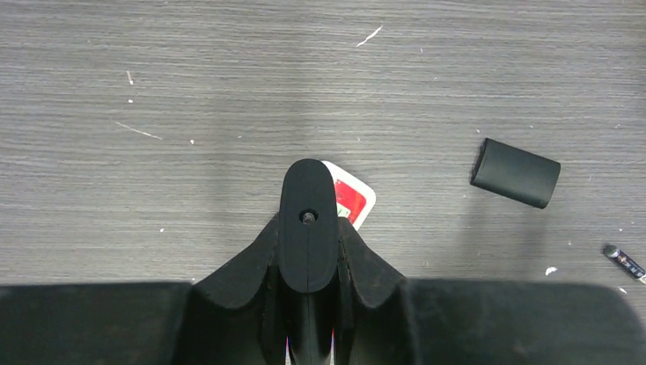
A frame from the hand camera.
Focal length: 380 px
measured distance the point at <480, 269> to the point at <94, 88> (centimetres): 34
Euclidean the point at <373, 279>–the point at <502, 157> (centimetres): 26
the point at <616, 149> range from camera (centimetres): 31
